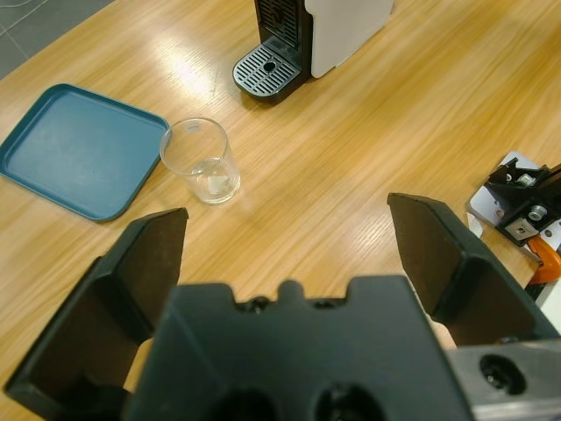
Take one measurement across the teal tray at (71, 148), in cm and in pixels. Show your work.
Actual size ≈ 17.3 cm
Edge pixels: (55, 202), (107, 97)
Size in pixels = √((107 − 55)² + (202 − 97)²) = 117 px
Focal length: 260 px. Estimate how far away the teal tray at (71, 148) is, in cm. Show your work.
Distance from the camera = focal length × actual size / size in pixels = 260 × 17.3 / 117 = 38.4 cm
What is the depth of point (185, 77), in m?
0.409
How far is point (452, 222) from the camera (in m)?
0.083
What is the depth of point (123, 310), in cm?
7.7
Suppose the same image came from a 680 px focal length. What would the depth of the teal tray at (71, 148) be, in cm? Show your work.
Distance from the camera = focal length × actual size / size in pixels = 680 × 17.3 / 117 = 100.5 cm
